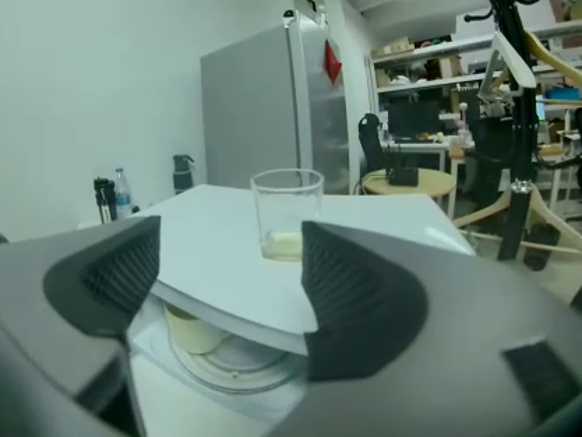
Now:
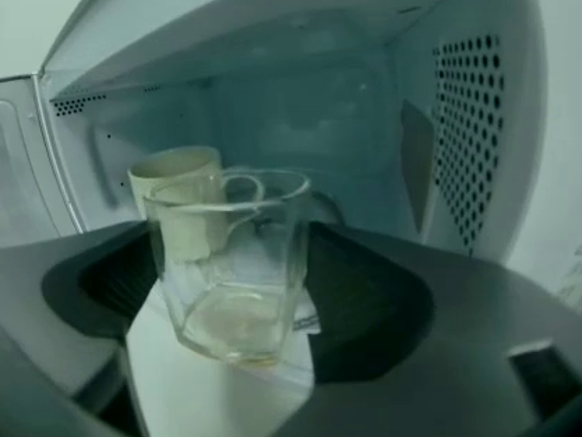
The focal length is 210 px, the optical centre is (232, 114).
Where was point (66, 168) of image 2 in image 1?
hidden
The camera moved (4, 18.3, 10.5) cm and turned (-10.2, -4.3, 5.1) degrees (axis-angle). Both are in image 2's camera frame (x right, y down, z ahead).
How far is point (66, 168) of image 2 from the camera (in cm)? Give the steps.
Match in image 1: hidden, so can't triangulate
Depth ≈ 17.9 cm
